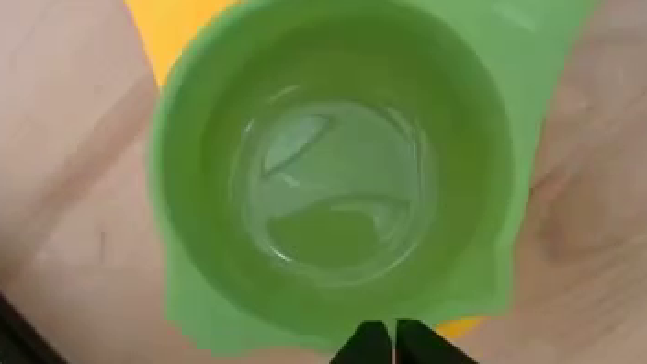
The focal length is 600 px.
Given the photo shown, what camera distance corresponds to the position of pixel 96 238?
19.0 cm

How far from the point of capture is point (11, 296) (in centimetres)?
19.9

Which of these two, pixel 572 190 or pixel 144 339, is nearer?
pixel 572 190

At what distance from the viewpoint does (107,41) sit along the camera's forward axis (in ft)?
0.599

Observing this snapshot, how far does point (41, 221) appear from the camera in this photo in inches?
7.60

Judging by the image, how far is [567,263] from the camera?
0.167 m

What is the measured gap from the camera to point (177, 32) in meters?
0.177

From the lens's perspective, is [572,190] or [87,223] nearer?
[572,190]

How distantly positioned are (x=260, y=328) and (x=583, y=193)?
97 mm

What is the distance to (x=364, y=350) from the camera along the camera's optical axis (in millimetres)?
86

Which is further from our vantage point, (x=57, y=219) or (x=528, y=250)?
(x=57, y=219)

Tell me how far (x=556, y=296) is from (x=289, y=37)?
10.4cm

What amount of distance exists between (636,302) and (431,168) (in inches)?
2.88

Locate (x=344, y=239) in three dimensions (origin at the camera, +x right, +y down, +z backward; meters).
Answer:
(0.006, 0.015, -0.157)

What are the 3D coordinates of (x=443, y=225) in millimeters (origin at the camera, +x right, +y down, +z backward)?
(30, 11, -149)

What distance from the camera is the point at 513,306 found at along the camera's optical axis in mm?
171

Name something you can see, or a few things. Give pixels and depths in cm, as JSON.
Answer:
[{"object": "green cup", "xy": [339, 184], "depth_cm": 15.7}]

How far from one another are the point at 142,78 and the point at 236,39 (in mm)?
61
